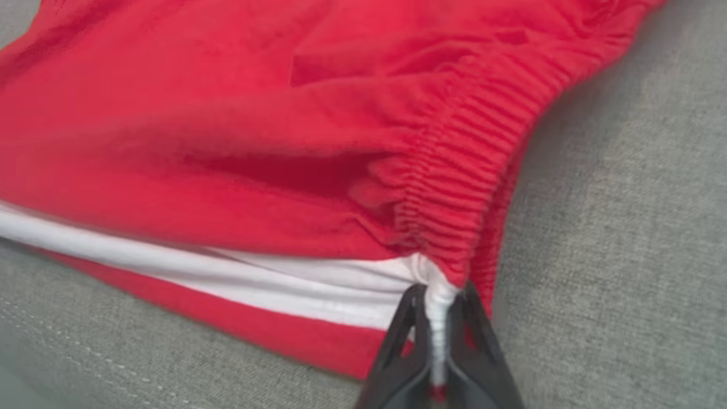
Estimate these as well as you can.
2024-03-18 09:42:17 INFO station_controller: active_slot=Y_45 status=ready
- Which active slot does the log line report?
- Y_45
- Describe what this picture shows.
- A dark gripper pinches the edge of a red garment with a white stripe and a gathered elastic band, lying on a grey fabric surface.
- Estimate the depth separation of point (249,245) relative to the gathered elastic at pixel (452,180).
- 3 centimeters, approximately.
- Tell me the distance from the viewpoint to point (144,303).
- 15 centimeters from the camera.
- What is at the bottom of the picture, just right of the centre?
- It is a dark two-fingered gripper.
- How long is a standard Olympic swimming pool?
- 50 metres
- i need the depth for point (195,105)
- Approximately 15 centimeters.
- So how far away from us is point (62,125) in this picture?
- Approximately 20 centimeters.
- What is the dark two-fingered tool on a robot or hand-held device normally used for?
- Gripping and holding things
